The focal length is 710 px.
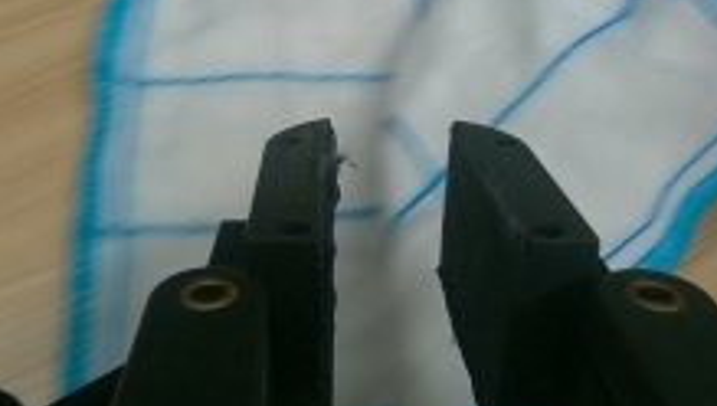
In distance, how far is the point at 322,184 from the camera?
8.9 cm

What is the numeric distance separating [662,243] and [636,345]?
120mm

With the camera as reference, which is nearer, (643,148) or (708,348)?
(708,348)

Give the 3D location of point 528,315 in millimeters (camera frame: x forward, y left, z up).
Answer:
(78, -18, -12)

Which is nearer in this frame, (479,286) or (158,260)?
(479,286)

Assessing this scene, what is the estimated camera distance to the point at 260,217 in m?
0.080

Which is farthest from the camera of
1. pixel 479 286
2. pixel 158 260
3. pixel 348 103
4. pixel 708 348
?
pixel 348 103

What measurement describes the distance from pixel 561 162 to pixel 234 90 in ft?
0.288

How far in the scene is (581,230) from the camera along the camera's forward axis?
0.257 ft

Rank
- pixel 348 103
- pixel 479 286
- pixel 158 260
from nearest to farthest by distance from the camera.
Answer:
pixel 479 286, pixel 158 260, pixel 348 103

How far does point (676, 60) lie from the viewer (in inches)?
8.15

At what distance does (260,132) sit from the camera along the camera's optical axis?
0.597ft

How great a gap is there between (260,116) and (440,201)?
52 millimetres

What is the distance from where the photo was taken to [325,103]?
0.189m

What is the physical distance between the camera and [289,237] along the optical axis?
0.251 feet

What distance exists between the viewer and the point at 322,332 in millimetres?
79

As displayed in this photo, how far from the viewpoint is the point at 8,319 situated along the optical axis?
153 mm

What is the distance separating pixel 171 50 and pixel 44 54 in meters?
0.035

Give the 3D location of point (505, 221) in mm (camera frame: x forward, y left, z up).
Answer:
(81, -16, -2)

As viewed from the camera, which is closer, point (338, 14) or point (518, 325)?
point (518, 325)

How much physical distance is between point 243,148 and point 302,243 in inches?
4.21

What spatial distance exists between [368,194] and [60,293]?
0.075m

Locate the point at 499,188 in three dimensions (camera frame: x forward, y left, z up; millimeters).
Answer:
(86, -17, 2)
